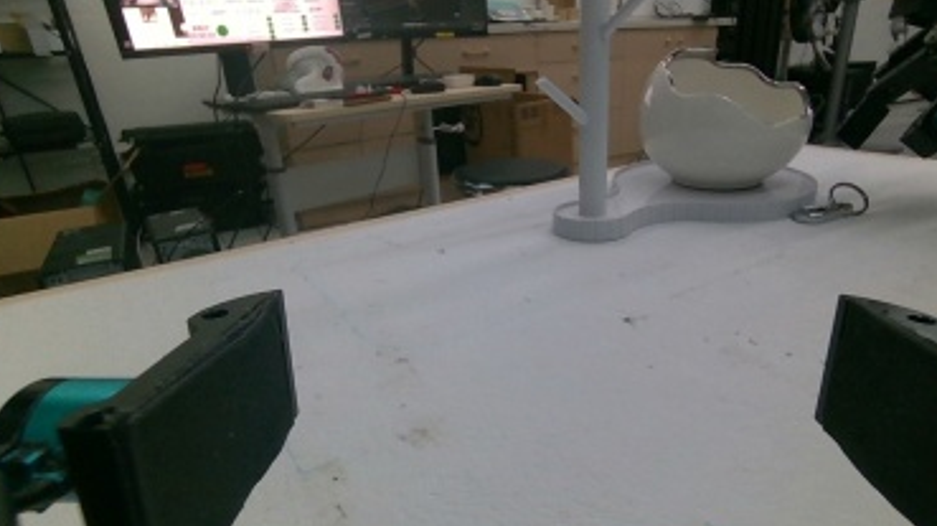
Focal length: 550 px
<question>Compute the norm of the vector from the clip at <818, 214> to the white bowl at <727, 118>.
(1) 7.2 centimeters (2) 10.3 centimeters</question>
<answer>2</answer>
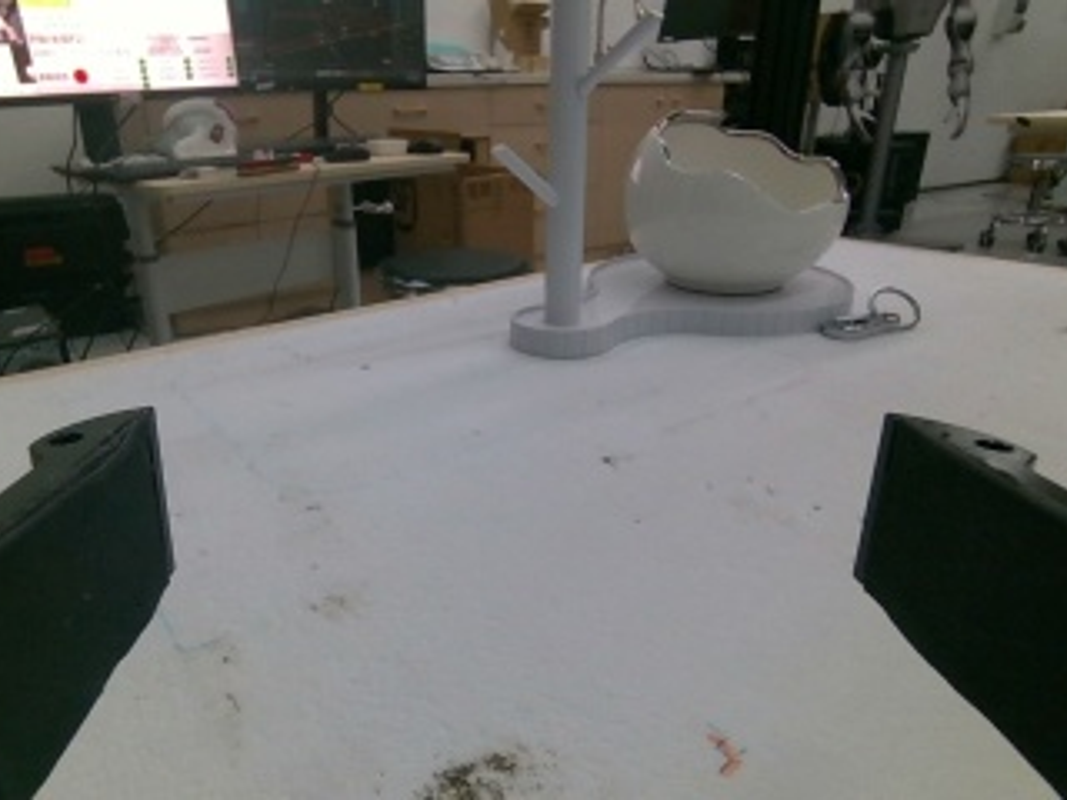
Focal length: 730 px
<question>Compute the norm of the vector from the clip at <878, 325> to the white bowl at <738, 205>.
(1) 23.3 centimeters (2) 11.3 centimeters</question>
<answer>2</answer>
